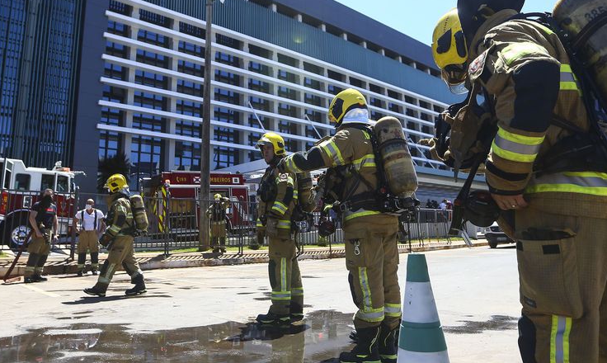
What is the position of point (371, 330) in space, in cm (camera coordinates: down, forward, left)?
(115, 321, -52)

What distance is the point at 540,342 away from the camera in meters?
1.56

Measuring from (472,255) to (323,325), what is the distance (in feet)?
40.1

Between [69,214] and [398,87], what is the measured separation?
60783 mm

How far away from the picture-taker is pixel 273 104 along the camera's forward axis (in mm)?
50113

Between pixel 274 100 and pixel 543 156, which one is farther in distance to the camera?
pixel 274 100

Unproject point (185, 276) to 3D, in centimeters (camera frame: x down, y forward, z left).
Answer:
(216, 915, 269)

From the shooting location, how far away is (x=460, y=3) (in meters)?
2.28

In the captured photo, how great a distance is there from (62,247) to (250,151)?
30583mm

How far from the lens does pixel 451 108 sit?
2297 millimetres

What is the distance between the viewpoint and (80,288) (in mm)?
7207

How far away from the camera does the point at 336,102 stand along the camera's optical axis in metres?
3.92

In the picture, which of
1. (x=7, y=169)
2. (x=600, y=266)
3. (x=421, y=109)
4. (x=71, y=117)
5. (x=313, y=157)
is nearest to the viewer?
(x=600, y=266)

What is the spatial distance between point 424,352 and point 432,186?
149ft

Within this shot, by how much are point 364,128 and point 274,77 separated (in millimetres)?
48576

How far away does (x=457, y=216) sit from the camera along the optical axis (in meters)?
2.13

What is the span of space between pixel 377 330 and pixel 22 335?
130 inches

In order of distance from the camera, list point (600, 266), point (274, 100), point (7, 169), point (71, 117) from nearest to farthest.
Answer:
point (600, 266) → point (7, 169) → point (71, 117) → point (274, 100)

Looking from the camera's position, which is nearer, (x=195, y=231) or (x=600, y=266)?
(x=600, y=266)

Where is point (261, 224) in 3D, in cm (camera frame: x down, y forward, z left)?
(51, 479, 51)

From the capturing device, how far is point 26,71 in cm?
3244

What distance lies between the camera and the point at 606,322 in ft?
5.53
